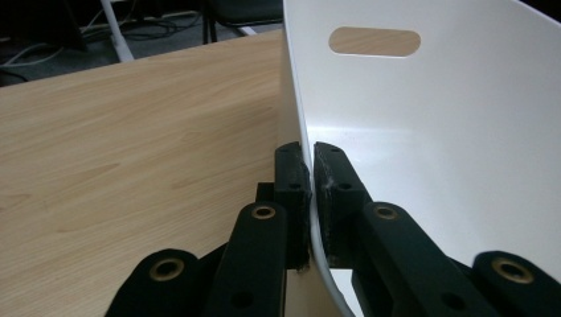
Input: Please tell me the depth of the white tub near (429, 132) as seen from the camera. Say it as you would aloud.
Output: Twenty-nine centimetres
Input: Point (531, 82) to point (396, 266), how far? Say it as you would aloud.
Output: Twenty-three centimetres
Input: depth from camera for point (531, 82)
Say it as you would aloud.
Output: Twenty-one centimetres
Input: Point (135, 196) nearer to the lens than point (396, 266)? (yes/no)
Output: No
